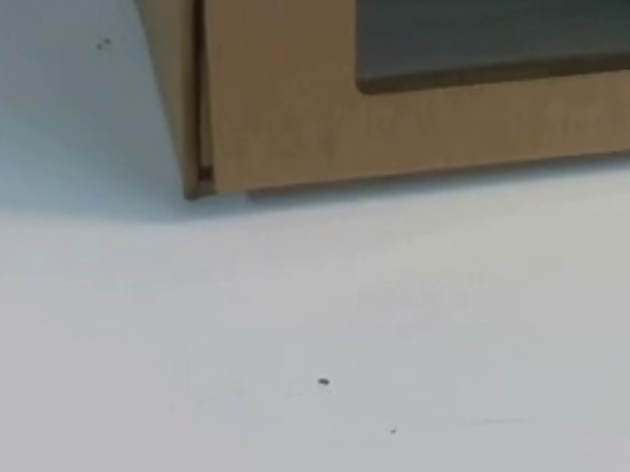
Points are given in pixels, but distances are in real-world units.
straight-line distance the point at [575, 229] to the point at [535, 308] - 4.7 cm
estimated depth of the point at [15, 156] - 50.8 cm
depth of the point at [575, 229] - 46.5 cm
depth reading for the point at [431, 189] - 48.6 cm
distance from camera to the point at [177, 77] - 47.0 cm
estimated depth of the point at [491, 147] - 48.4 cm
the point at [535, 308] depth (from camera) - 42.9 cm
the point at [556, 142] to the point at [15, 156] dist - 19.3 cm
